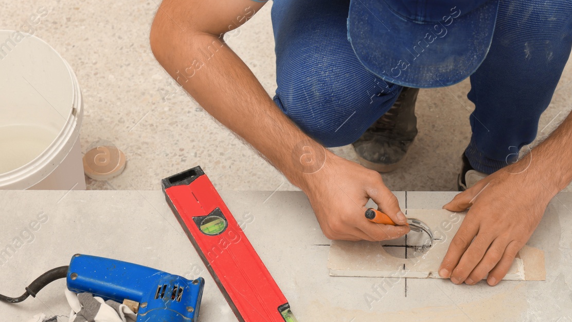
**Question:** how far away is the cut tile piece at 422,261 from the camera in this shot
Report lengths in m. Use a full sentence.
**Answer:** From the lens, the cut tile piece at 422,261 is about 1.271 m away.

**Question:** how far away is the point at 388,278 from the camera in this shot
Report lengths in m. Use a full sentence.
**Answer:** From the lens, the point at 388,278 is about 1.259 m away.

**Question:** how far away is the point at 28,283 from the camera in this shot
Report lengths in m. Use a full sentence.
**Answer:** From the lens, the point at 28,283 is about 1.227 m away.

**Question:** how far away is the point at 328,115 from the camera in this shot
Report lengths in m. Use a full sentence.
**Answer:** From the lens, the point at 328,115 is about 1.390 m away.

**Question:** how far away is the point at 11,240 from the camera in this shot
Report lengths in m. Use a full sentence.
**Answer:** From the lens, the point at 11,240 is about 1.265 m away.

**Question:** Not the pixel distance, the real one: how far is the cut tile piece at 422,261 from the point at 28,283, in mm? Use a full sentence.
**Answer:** The 3D distance between the cut tile piece at 422,261 and the point at 28,283 comes to 557 mm.

